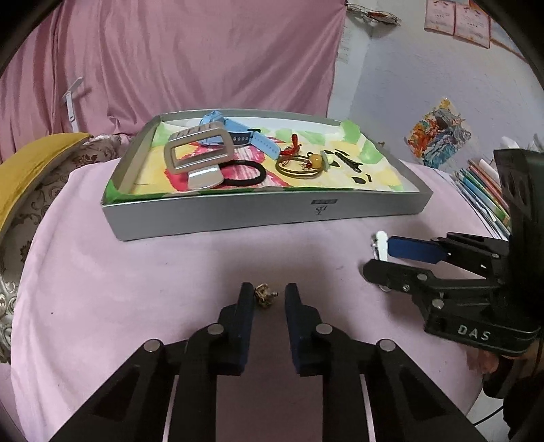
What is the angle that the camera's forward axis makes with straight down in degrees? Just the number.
47

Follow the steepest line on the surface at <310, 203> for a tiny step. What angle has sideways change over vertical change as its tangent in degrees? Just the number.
7

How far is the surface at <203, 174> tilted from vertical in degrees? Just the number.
55

